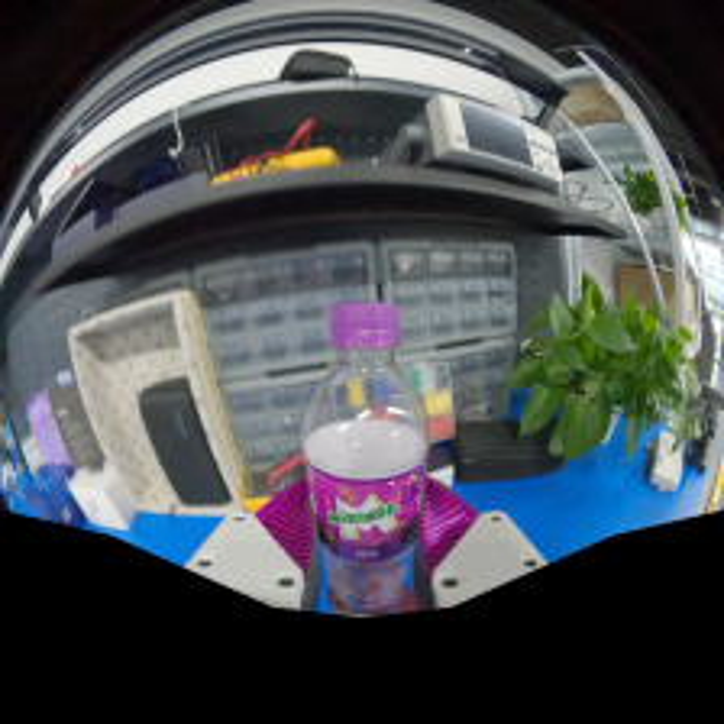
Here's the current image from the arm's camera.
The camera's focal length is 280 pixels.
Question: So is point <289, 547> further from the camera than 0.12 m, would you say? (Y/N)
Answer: N

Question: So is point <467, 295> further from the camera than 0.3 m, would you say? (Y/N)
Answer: Y

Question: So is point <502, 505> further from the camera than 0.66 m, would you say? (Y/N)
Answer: N

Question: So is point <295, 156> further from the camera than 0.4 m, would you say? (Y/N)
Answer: N

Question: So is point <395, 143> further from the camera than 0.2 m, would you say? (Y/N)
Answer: Y

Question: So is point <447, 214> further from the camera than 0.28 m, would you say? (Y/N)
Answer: Y

